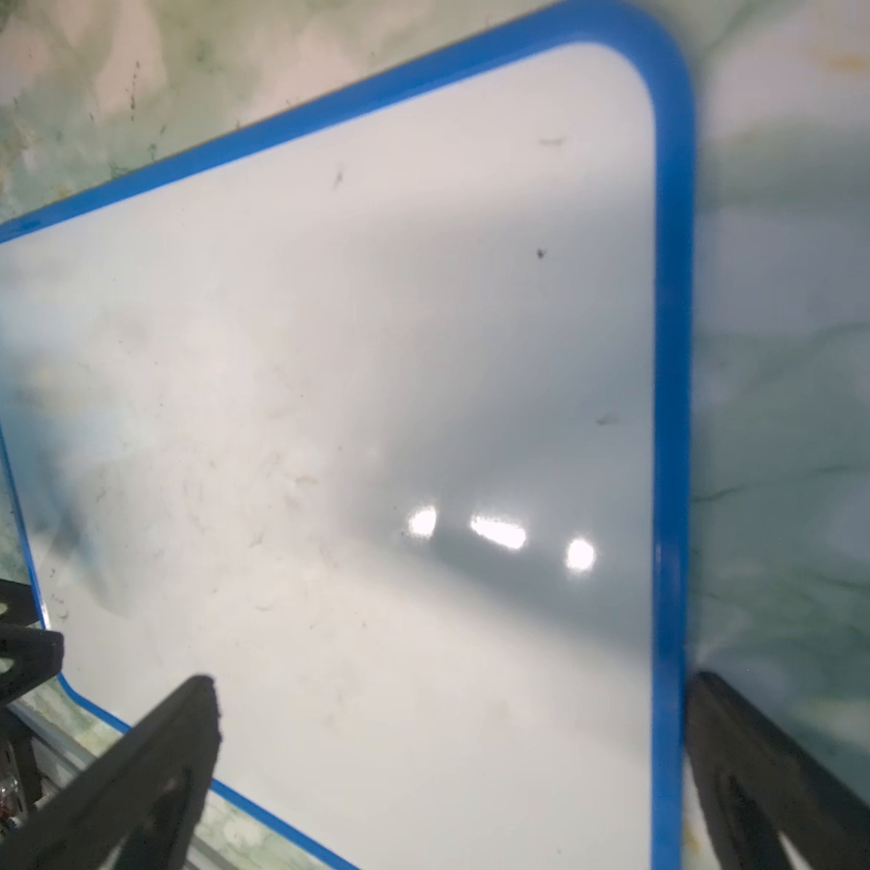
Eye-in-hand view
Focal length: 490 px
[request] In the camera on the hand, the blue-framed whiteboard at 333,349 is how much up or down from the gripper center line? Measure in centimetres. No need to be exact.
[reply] 5 centimeters up
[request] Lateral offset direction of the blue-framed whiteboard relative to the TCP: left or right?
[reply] left
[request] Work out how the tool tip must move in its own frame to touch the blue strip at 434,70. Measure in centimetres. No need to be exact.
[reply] 0 centimeters to the left, then 10 centimeters up, then 5 centimeters forward
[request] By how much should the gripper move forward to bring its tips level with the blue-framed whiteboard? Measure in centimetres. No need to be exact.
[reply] 5 centimeters
